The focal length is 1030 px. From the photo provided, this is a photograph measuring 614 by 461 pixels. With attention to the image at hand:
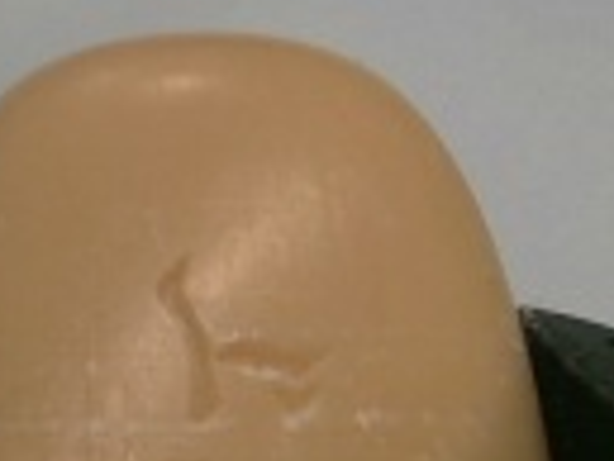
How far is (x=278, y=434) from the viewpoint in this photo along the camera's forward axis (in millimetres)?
79

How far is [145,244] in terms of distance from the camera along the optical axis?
0.084 meters

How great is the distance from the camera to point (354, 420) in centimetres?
8.1

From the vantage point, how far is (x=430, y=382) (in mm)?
85

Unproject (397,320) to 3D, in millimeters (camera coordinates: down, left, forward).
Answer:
(8, -7, 87)

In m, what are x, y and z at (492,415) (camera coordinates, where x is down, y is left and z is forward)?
(0.015, -0.014, 0.086)

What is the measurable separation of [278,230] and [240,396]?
15 millimetres

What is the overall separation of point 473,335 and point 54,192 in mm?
37

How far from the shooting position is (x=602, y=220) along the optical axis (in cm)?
22.3

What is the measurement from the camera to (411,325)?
8.7 cm

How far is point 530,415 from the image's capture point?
0.300 feet

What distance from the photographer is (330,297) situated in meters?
0.085

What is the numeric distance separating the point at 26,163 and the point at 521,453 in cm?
4.8

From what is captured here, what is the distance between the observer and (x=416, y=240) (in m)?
0.092

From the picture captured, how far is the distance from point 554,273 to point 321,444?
142mm

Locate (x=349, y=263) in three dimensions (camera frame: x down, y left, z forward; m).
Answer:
(0.003, -0.003, 0.088)
